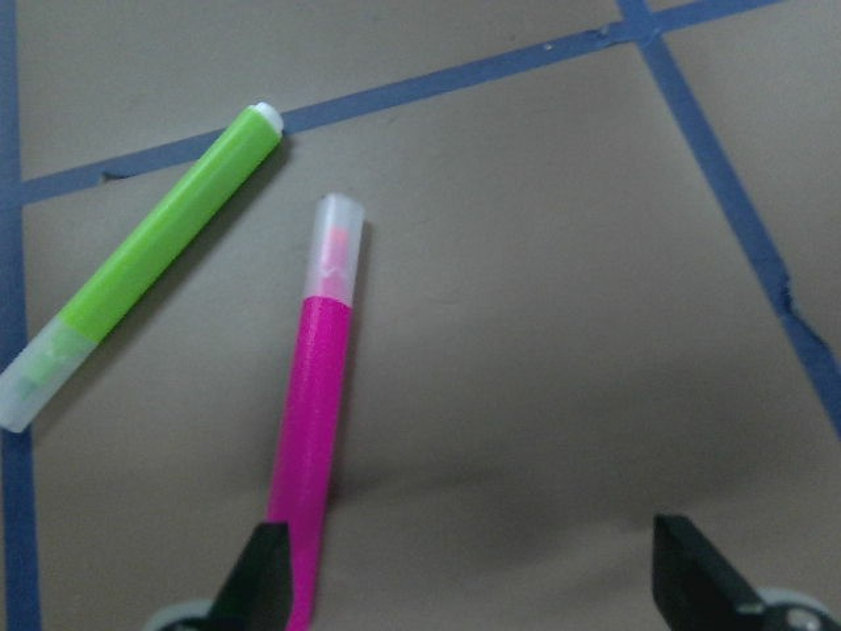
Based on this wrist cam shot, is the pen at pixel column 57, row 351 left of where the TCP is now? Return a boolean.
true

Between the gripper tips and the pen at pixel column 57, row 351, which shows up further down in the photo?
The gripper tips are further down in the photo.

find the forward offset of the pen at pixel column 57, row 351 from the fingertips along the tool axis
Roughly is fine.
3 centimetres or so.

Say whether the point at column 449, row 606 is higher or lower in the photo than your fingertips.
In the photo, the point at column 449, row 606 appears lower than the fingertips.

